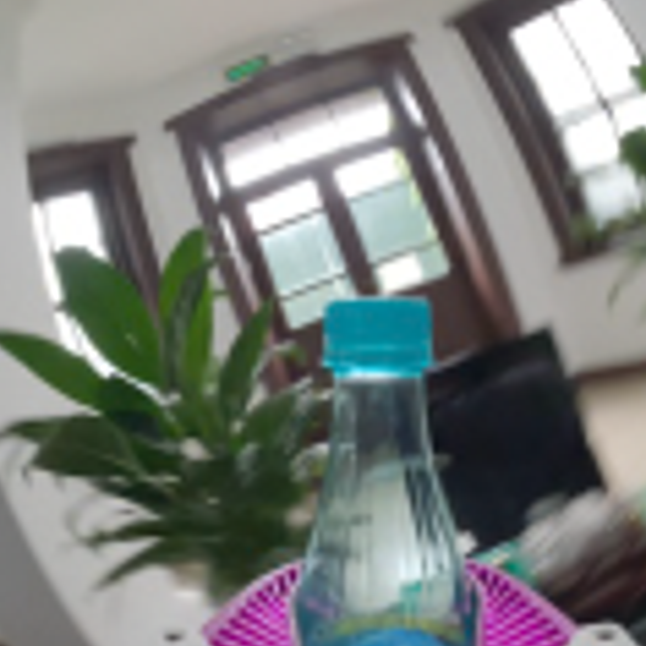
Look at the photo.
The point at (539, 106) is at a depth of 8.6 ft.
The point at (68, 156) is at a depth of 9.7 ft.
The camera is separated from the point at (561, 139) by 8.5 ft.
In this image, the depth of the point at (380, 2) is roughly 9.5 ft.
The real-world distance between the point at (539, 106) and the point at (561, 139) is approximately 0.9 ft.
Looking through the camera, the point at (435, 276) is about 10.7 ft away.
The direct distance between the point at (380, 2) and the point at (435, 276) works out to 6.9 ft.
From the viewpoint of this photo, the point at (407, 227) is 10.8 ft away.
